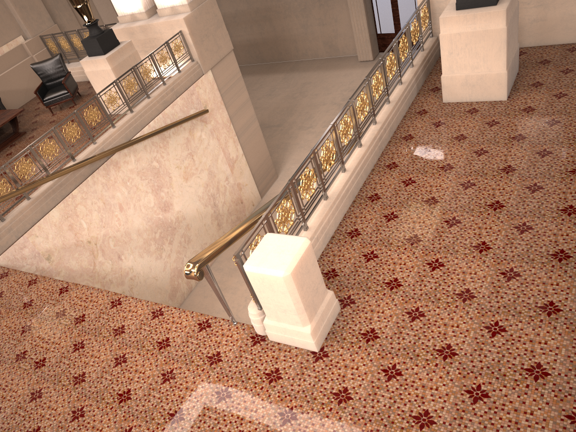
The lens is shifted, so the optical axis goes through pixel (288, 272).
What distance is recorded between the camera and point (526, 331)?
11.1ft

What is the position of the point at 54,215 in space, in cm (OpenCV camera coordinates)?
(-320, -79, 679)

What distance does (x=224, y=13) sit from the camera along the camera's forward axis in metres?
16.3

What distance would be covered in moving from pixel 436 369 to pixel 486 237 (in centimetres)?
136

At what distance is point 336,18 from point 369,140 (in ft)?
37.2

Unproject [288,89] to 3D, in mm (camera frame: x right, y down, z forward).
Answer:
(8, -5474, 14810)

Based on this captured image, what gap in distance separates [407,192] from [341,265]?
1098 millimetres

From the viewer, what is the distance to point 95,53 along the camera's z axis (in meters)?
8.09

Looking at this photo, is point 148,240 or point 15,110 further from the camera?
point 15,110

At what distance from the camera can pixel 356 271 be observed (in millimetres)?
4245

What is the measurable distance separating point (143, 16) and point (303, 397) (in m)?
8.21

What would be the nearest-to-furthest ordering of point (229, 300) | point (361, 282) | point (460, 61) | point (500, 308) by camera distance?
point (500, 308) < point (361, 282) < point (460, 61) < point (229, 300)

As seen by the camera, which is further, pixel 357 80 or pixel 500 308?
pixel 357 80

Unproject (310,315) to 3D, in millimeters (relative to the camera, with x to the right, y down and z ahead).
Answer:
(166, 309, 3612)

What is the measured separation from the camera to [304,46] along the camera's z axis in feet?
51.9

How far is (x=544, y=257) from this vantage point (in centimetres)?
378

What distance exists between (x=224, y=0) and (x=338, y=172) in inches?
544

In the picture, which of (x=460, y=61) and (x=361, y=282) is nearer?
(x=361, y=282)

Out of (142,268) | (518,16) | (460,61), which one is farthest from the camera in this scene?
(142,268)

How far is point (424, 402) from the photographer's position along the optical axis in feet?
10.5

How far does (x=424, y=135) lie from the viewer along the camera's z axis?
5.45 meters

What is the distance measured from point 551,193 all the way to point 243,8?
568 inches

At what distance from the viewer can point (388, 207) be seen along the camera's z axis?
15.6ft
